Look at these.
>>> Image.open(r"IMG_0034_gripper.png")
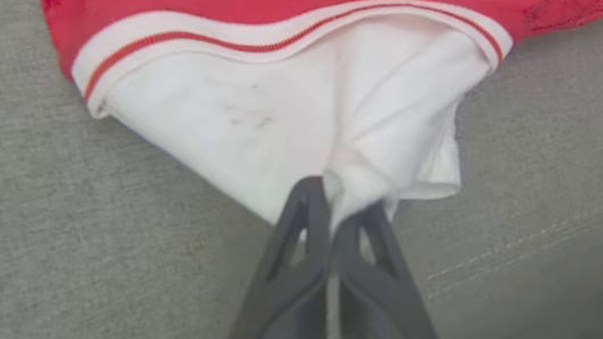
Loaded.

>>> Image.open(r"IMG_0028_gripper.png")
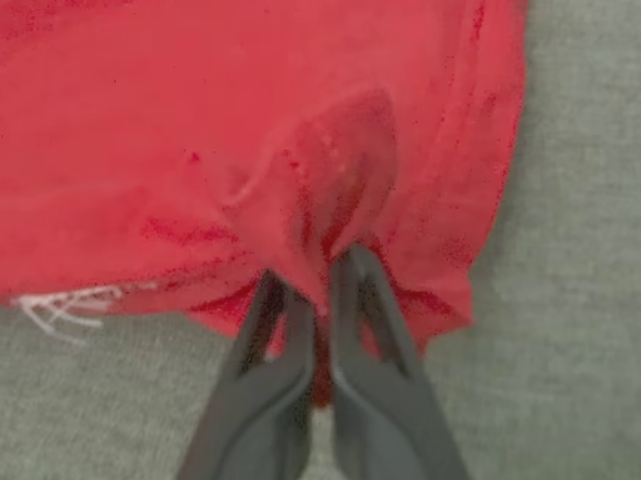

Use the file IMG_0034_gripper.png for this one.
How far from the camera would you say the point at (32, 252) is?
17.0 centimetres
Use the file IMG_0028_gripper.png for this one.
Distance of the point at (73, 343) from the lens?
16.8 centimetres
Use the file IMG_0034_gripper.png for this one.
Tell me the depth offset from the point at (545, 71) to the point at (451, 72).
-7.6 centimetres
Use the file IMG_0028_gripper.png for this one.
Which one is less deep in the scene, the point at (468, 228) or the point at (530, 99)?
the point at (468, 228)
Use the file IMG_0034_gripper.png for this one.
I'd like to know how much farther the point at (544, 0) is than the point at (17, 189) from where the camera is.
5.0 centimetres
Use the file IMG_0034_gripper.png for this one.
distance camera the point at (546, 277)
23.5 centimetres
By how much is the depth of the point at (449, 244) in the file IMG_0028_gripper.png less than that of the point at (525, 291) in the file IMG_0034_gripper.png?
7.9 centimetres
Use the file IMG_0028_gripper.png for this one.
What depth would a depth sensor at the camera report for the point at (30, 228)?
16.4 centimetres
